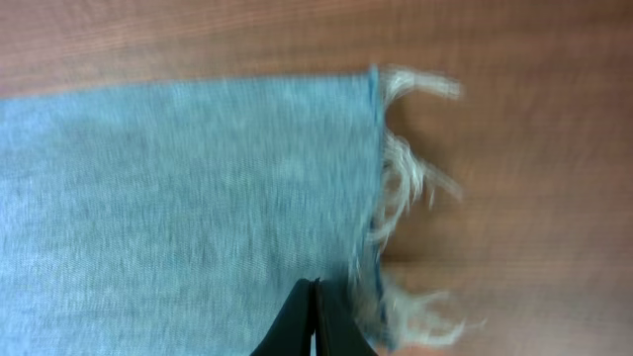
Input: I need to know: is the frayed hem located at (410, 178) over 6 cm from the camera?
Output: yes
